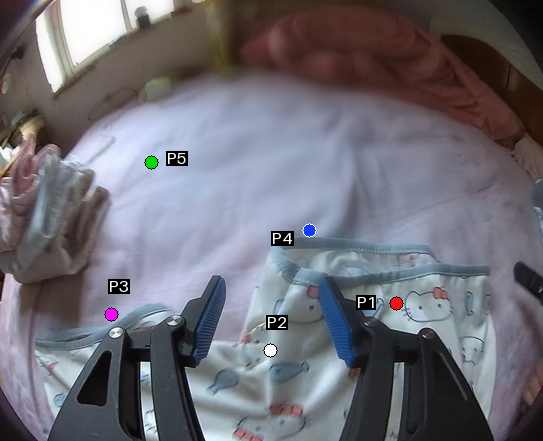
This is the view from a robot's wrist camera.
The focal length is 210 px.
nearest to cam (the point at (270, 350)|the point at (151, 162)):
the point at (270, 350)
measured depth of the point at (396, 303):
0.15 m
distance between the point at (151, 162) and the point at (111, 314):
0.25 m
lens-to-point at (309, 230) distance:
0.20 m
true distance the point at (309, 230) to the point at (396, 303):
0.11 m
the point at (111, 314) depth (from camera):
0.16 m
